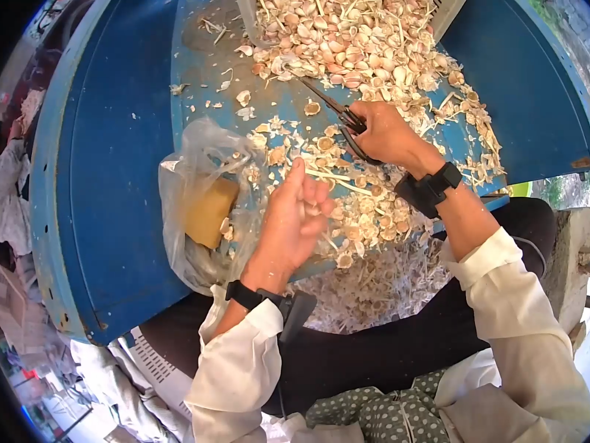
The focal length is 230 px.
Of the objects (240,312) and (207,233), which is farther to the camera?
(207,233)

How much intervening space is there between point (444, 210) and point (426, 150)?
0.235 feet

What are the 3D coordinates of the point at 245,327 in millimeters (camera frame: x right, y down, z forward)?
(-55, 114, 223)

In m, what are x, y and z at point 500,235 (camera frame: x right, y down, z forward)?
(0.201, 0.014, 0.155)

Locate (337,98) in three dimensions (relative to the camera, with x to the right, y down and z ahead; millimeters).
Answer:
(68, -208, 336)

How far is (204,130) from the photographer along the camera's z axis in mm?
248

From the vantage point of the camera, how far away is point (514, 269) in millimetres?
152

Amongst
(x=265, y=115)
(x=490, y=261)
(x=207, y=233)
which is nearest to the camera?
(x=490, y=261)

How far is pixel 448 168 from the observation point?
0.201 meters

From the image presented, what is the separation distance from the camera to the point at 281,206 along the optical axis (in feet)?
0.788

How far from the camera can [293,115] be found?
0.337 m

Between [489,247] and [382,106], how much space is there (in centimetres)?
20.6

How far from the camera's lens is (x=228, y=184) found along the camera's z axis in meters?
0.320

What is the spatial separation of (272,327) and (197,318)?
0.093 m

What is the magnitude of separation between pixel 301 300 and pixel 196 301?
139mm

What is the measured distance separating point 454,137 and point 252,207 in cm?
37.6

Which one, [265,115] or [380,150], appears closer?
[380,150]

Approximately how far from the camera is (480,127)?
298 mm

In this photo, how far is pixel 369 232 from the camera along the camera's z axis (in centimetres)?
31.6

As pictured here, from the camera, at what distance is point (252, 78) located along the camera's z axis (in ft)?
1.131

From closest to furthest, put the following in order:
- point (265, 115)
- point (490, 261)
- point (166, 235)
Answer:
point (490, 261), point (166, 235), point (265, 115)

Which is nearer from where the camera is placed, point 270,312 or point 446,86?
point 270,312

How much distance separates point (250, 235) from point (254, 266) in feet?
0.238
